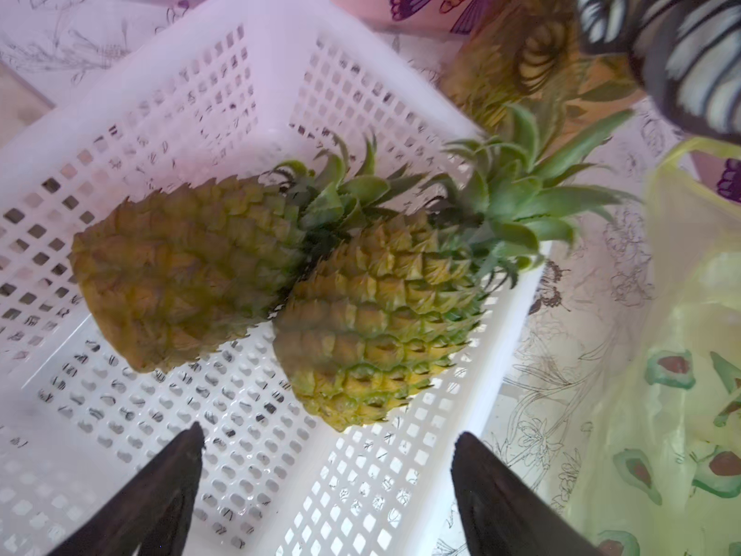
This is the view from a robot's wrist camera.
How far does the pineapple at x=376, y=319 sit to either side of the jaws?
[1] right 24 mm [2] left 24 mm
1
Is the white basket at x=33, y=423 within a radius of 100 mm around the gripper fingertips?
[1] Yes [2] No
2
How far must I push the gripper forward so the fingertips line up with the pineapple at x=376, y=319?
[1] 72 mm [2] 45 mm [3] 116 mm
1
